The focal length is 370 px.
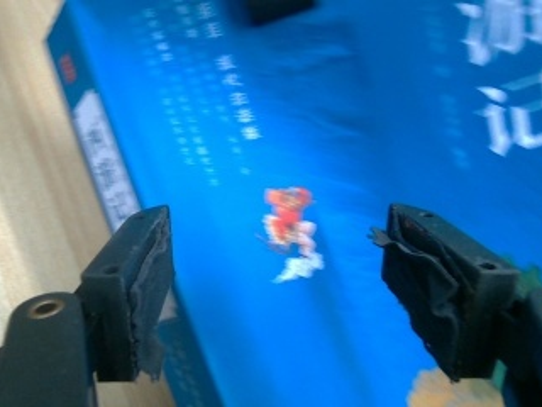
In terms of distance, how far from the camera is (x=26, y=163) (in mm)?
165

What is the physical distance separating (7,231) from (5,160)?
0.118 feet

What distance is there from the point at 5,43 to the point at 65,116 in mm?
55

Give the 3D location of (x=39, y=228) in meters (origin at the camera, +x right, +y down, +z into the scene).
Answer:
(-0.102, 0.011, 0.155)

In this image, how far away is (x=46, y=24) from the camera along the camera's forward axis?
0.681ft

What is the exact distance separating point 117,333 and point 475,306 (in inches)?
2.51

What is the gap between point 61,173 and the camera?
0.564ft

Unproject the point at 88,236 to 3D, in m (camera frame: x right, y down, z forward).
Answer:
(-0.084, 0.015, 0.165)

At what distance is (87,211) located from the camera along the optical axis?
0.170 meters

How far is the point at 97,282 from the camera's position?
0.061m

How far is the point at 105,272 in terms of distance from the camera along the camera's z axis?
0.210 ft

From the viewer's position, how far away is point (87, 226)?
0.167 metres

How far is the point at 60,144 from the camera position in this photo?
17.8 cm

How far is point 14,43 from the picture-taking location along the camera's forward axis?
0.192 meters

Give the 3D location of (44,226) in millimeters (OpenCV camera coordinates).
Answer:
(-101, 10, 157)

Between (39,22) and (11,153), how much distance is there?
9.4 cm

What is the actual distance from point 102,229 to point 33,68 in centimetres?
10.1
